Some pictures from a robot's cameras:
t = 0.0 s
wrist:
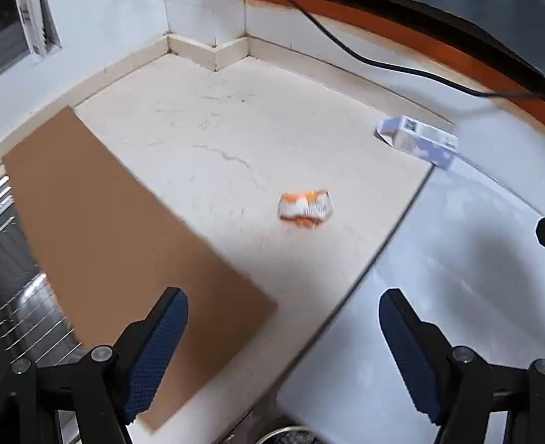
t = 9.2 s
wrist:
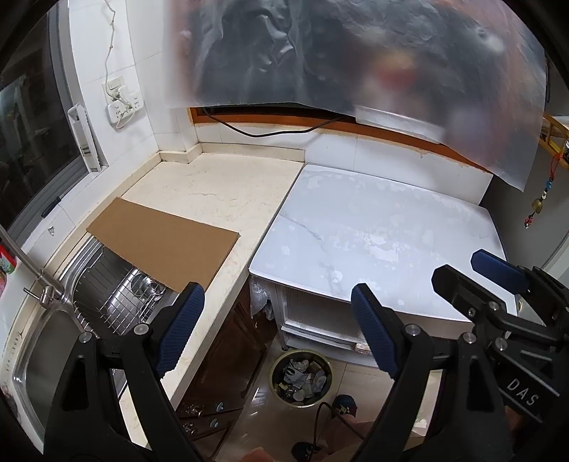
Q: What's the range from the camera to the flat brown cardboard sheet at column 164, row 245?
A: 0.457 m
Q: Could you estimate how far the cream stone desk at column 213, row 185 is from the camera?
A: 0.623 m
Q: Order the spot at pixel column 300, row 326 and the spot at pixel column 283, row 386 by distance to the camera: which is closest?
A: the spot at pixel column 300, row 326
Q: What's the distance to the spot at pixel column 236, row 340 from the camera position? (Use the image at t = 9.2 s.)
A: 0.473 m
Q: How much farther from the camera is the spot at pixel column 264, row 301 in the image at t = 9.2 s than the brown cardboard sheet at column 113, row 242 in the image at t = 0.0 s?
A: 0.186 m
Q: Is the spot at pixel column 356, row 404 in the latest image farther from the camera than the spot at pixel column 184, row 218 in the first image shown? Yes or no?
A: yes
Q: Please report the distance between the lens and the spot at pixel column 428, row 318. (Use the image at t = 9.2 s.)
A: 0.304 m
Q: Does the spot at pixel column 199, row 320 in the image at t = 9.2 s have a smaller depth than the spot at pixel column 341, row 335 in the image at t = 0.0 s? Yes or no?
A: no
